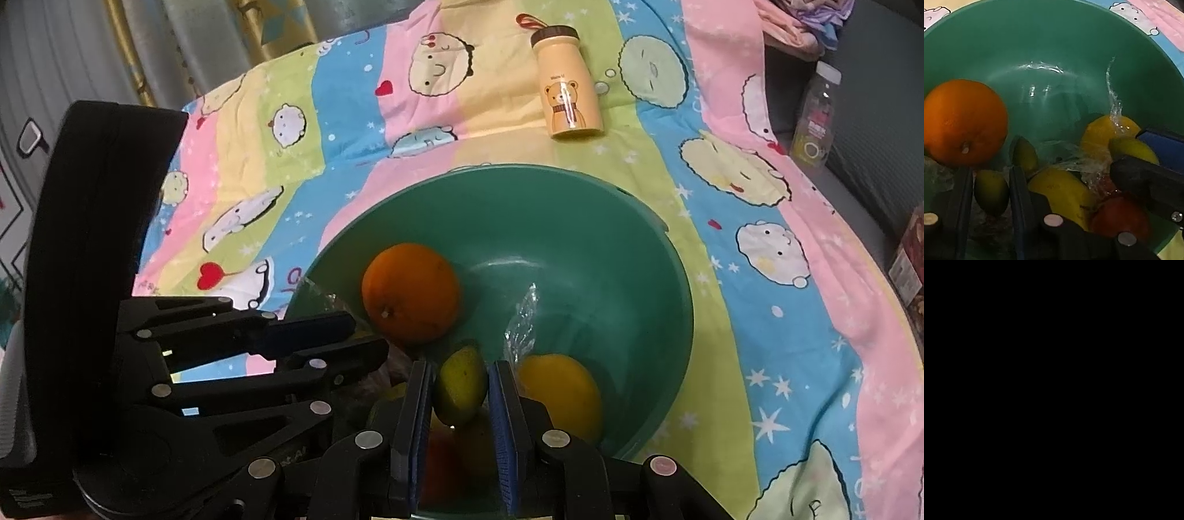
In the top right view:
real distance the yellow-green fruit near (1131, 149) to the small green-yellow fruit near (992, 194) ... 7 cm.
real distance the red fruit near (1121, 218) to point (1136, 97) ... 13 cm.
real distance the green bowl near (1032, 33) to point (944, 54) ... 8 cm.
